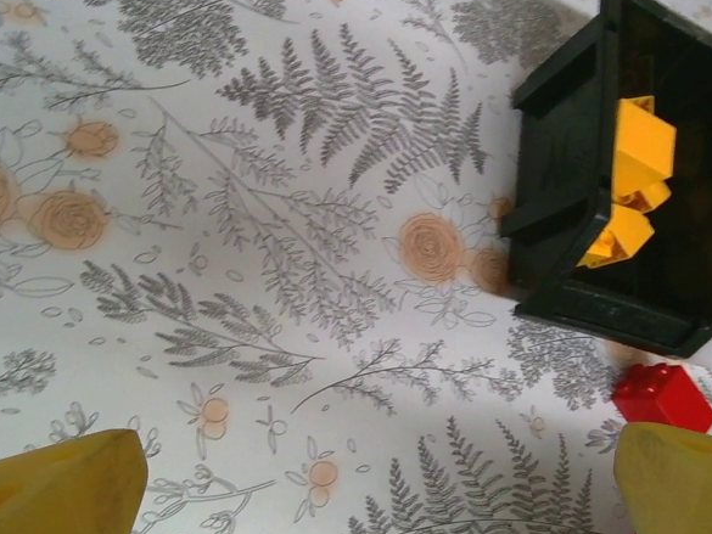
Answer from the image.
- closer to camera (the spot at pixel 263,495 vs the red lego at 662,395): The spot at pixel 263,495.
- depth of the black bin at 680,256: 280 millimeters.
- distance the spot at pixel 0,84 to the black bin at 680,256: 368 millimeters.
